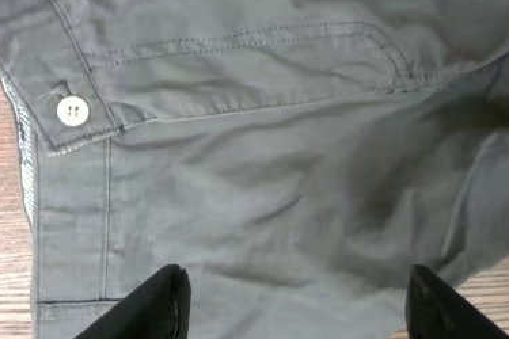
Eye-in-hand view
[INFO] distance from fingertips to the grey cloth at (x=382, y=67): 7.6 in
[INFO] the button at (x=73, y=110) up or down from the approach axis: down
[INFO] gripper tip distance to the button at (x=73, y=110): 7.4 in
